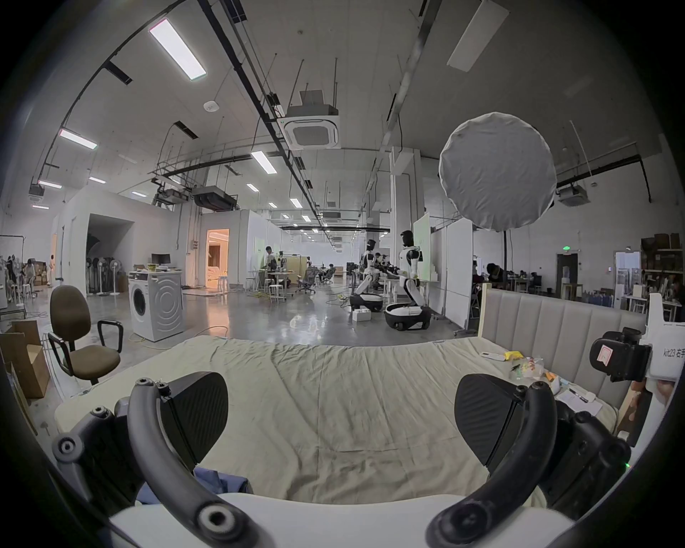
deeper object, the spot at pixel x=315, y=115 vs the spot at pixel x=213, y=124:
The spot at pixel x=213, y=124
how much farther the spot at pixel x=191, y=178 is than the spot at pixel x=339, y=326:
2.18 m
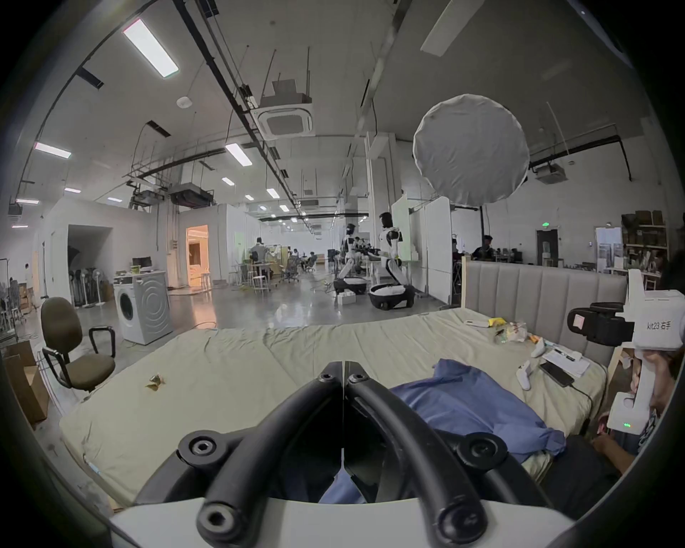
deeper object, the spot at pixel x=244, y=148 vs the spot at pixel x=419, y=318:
The spot at pixel x=244, y=148
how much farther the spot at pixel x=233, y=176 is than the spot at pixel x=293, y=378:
5.91 m
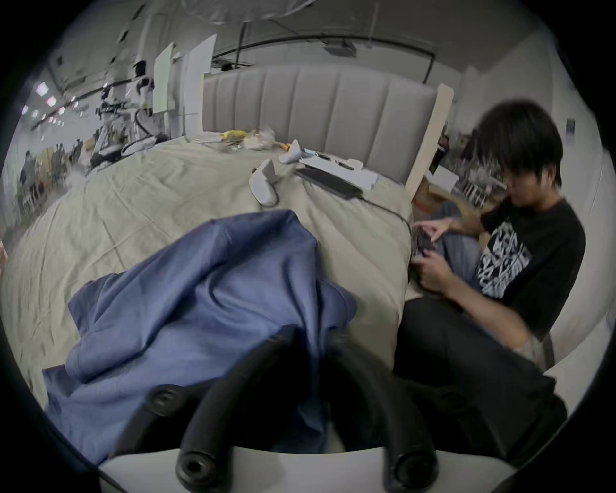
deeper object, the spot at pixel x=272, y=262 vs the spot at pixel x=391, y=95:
The spot at pixel x=391, y=95
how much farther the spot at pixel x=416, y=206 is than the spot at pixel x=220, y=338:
1.56 m
